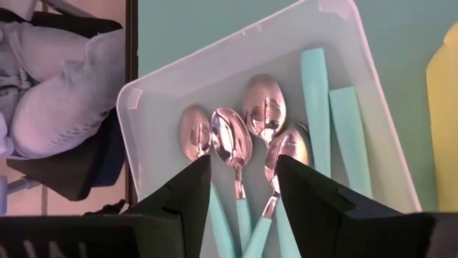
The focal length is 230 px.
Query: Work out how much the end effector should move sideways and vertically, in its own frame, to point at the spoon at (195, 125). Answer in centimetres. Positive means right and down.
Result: (-4.3, 2.1)
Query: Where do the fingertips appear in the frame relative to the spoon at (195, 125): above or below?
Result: below
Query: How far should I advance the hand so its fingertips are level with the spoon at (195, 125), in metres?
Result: 0.119
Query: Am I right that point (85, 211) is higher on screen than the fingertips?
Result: no
